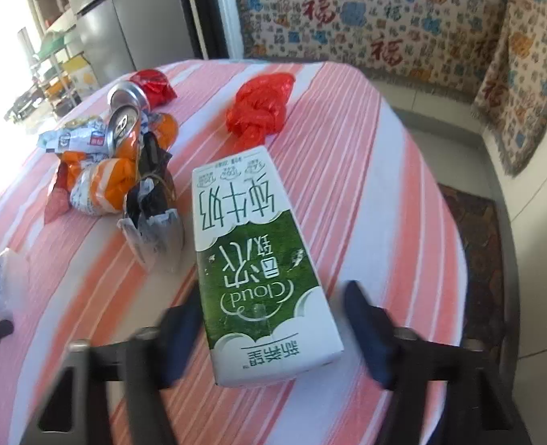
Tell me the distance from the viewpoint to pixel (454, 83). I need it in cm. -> 57.8 centimetres
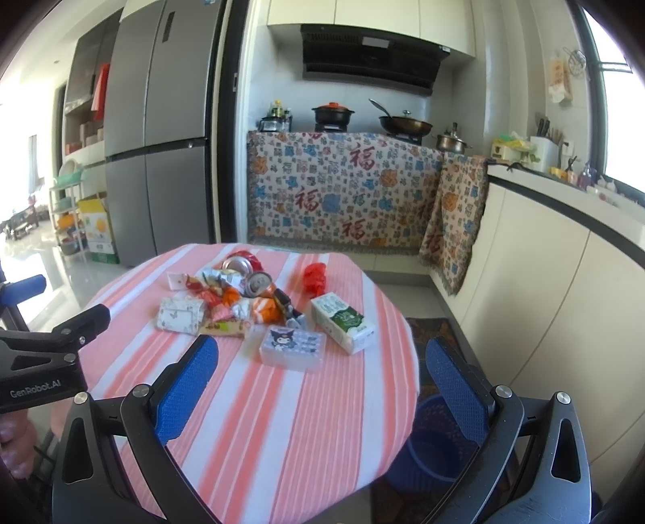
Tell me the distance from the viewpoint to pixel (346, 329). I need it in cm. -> 33.8 centimetres
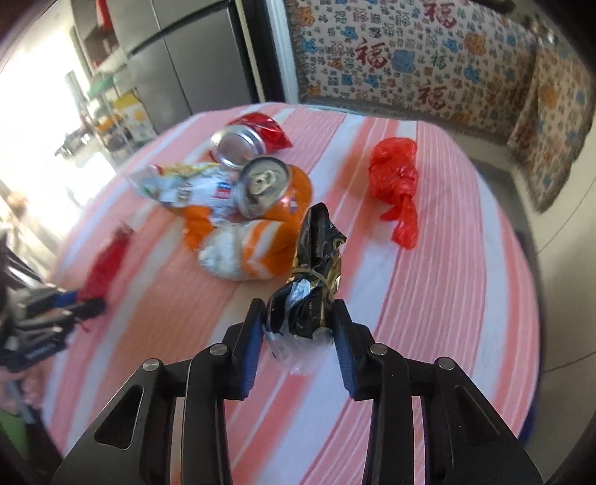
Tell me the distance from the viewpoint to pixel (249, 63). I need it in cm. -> 67.0 centimetres
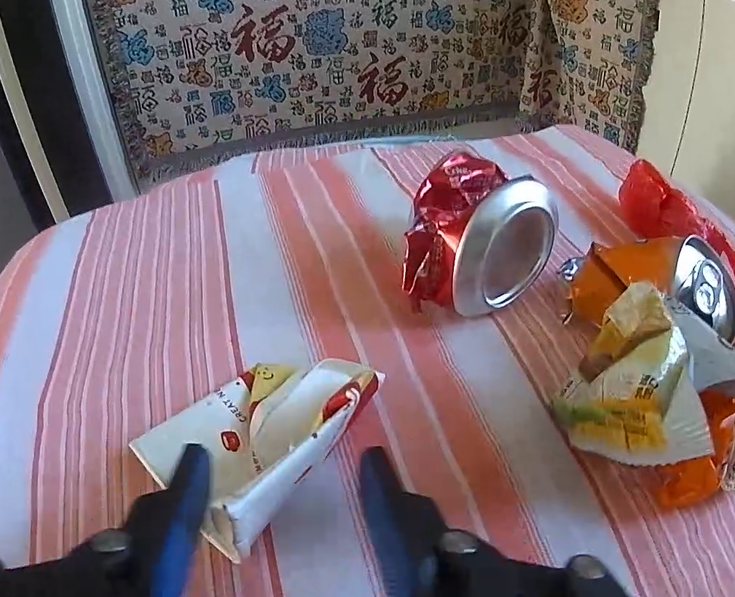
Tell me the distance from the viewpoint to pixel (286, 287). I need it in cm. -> 20.0 centimetres
